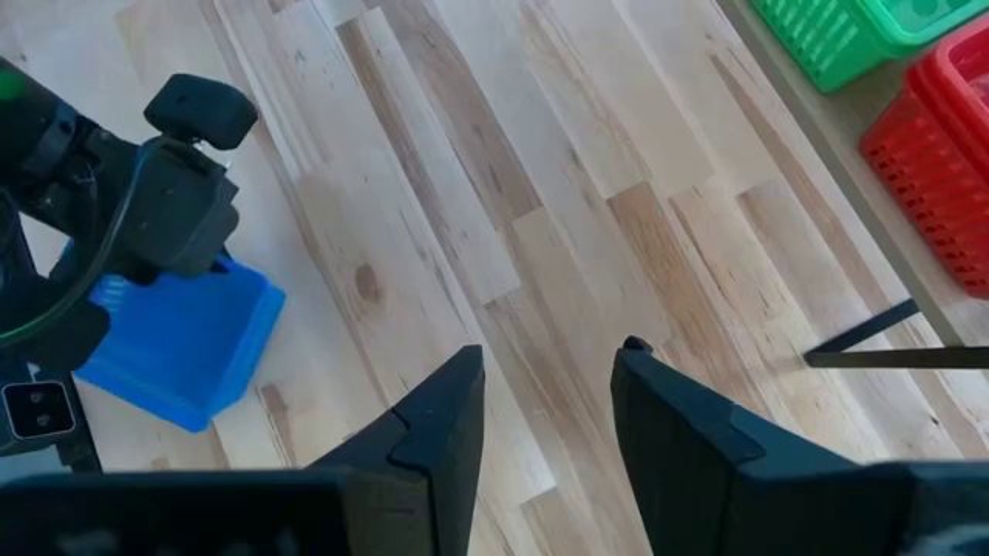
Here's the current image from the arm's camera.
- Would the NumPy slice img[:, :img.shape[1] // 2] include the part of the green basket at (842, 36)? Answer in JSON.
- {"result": "no"}
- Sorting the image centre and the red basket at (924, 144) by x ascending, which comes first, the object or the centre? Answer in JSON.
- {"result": "the centre"}
